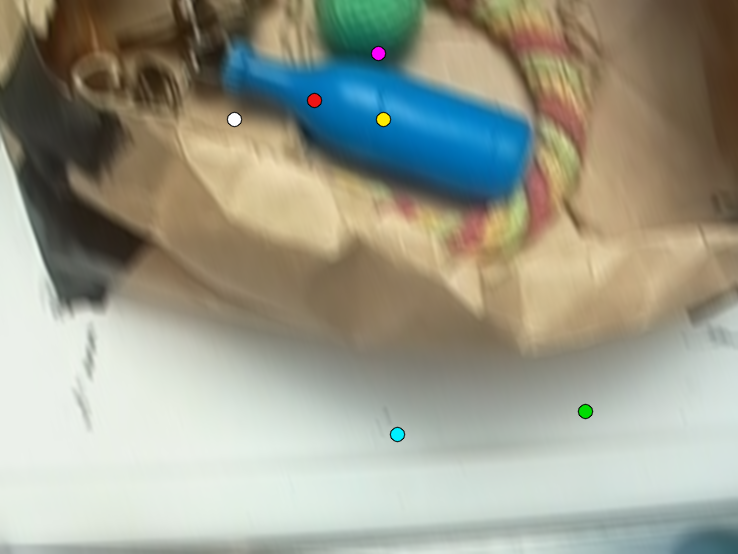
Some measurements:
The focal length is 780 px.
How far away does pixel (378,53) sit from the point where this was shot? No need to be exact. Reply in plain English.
It's 29 centimeters away.

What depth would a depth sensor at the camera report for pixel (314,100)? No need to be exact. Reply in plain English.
Pixel (314,100) sits about 28 centimeters away.

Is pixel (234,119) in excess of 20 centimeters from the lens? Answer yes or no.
yes

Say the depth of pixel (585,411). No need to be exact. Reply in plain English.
Depth: 29 centimeters.

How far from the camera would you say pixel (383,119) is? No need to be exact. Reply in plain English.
I'd say 27 centimeters.

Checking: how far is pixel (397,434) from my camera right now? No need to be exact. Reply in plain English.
Close to 29 centimeters.

